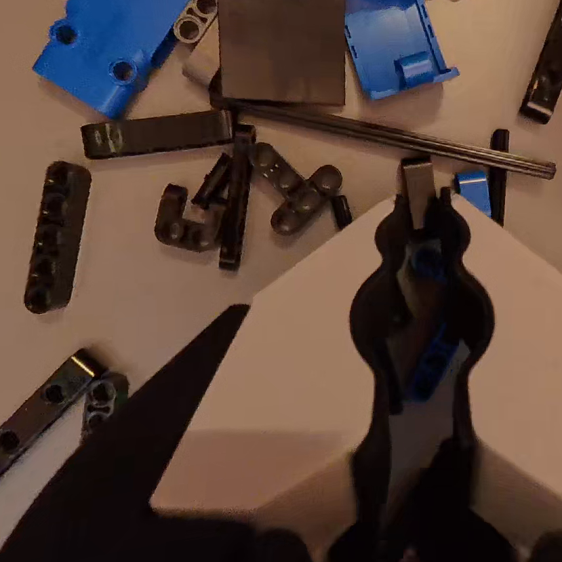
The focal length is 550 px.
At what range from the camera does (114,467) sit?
76 mm

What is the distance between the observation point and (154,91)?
0.159 meters

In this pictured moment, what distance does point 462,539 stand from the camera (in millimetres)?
153

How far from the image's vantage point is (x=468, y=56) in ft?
0.473

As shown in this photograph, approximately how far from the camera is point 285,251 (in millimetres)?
158

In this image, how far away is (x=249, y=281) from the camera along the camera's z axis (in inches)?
6.30
